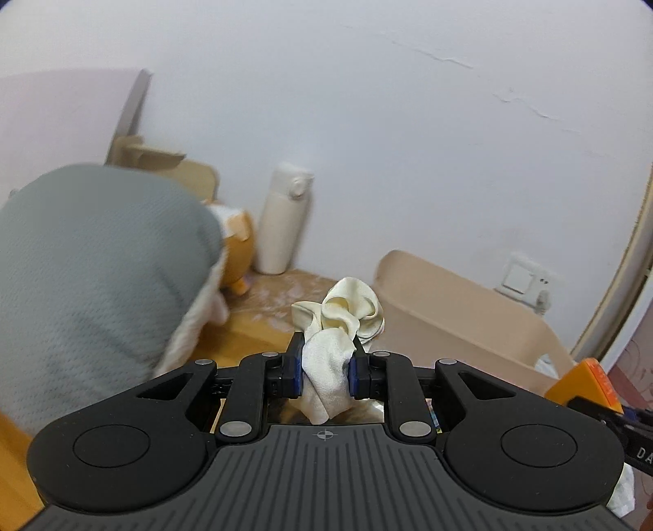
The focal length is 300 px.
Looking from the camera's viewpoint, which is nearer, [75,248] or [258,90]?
[75,248]

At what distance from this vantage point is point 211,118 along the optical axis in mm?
452

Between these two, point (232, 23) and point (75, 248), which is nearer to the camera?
point (75, 248)

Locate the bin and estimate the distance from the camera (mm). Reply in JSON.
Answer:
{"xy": [461, 322], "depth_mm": 447}

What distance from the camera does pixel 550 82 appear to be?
38.5 centimetres

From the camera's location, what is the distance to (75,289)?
0.494ft

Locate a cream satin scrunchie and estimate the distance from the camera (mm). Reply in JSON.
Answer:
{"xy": [340, 322], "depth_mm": 129}

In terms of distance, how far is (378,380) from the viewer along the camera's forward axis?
9.8 centimetres

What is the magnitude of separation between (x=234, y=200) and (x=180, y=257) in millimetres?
315

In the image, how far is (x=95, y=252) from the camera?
0.172 m

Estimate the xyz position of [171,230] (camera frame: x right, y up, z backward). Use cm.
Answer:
(-12.2, 3.1, -22.2)

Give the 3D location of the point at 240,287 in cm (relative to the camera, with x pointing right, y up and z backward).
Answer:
(-10.7, -2.4, -38.4)

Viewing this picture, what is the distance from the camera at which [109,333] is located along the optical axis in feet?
0.512

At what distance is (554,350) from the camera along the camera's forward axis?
338mm

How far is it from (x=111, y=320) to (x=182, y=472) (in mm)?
159

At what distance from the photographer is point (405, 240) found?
530 millimetres

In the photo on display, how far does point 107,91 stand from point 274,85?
0.312m

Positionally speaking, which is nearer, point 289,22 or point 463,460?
point 463,460

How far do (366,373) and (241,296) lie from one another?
335 millimetres
